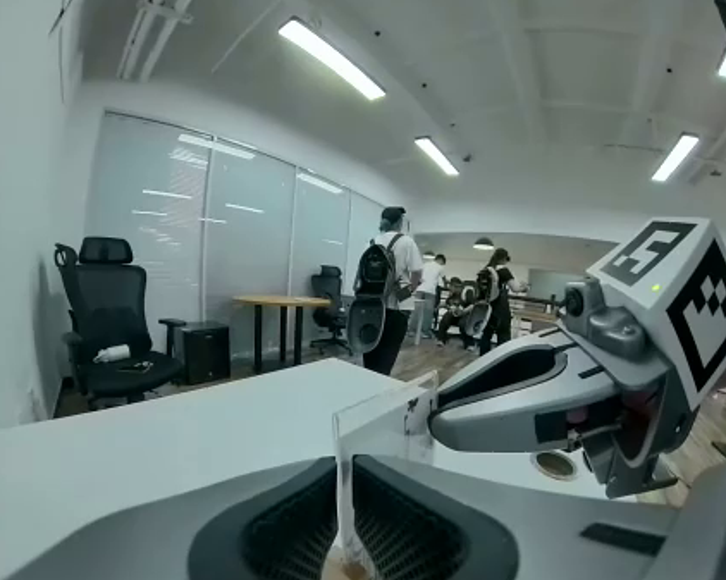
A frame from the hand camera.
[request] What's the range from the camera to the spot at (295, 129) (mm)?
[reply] 2875
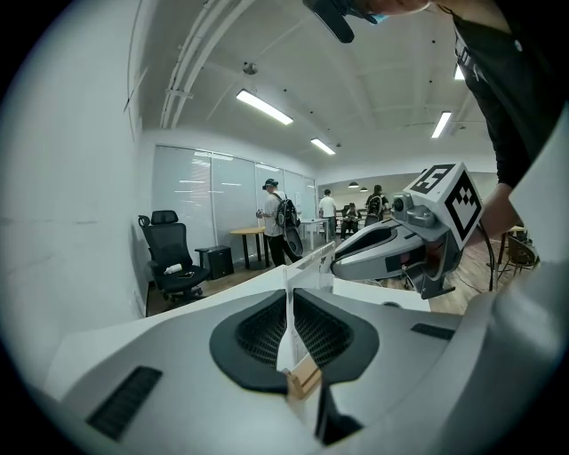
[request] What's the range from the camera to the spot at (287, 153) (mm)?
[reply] 3760
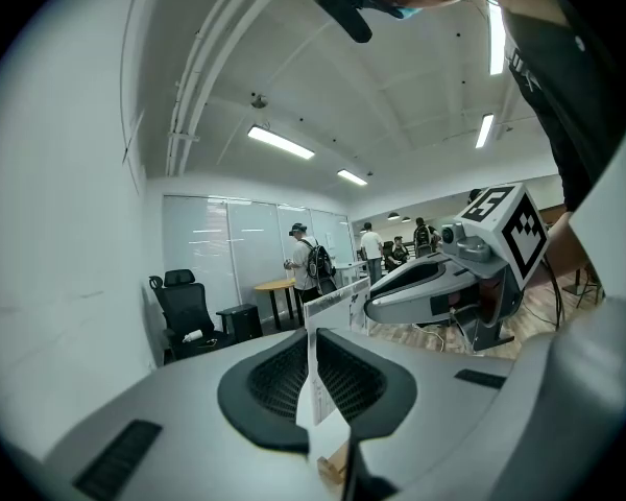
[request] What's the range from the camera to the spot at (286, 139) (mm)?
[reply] 1925
